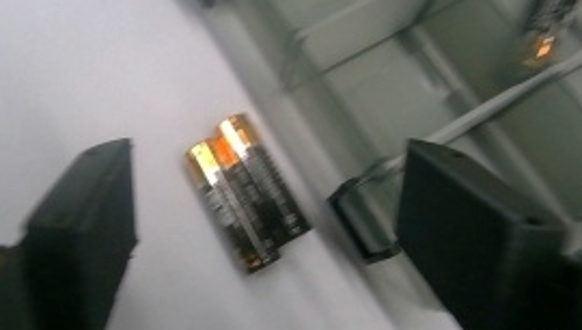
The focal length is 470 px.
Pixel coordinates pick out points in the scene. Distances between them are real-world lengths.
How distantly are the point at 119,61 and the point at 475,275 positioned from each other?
6.11 inches

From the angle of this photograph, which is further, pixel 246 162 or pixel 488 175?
pixel 246 162

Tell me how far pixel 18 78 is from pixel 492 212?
17.7cm

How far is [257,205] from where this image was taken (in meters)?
0.162

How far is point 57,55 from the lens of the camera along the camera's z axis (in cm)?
18.0

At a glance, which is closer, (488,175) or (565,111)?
(488,175)

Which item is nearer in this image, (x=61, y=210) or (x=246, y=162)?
(x=61, y=210)

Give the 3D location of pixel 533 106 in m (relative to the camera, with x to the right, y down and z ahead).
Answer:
(0.079, -0.020, 0.167)

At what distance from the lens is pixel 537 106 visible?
0.165 meters

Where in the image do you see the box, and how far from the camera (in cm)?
(466, 35), 17.7 cm

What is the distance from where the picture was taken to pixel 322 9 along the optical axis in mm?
199

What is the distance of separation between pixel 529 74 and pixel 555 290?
10.6 cm

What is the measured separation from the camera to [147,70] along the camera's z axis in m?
0.184

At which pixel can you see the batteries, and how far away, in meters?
(248,188), 0.163 meters

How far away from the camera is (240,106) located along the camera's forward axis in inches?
7.26

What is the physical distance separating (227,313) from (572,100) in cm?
12.8

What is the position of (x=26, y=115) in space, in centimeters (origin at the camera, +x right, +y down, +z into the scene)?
(-10.4, -2.0, 17.2)

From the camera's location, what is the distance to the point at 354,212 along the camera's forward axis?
0.497 feet

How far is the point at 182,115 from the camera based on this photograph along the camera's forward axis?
18.1cm
